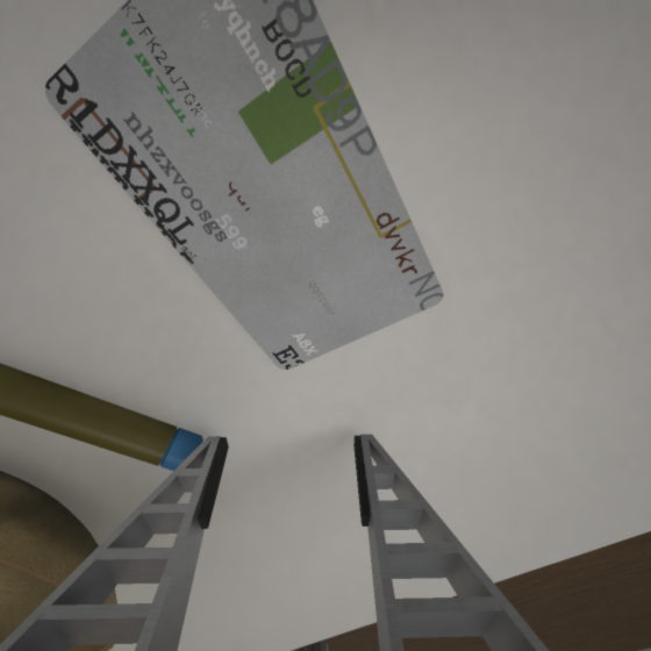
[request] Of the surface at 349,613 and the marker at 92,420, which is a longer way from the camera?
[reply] The surface at 349,613.
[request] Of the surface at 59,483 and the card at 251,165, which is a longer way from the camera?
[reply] The surface at 59,483.
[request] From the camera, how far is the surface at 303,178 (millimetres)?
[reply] 77 millimetres.
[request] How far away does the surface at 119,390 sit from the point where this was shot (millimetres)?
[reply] 117 millimetres.
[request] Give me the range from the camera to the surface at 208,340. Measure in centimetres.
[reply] 10.4 centimetres.
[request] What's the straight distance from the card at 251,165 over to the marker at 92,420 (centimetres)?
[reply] 9.4 centimetres.
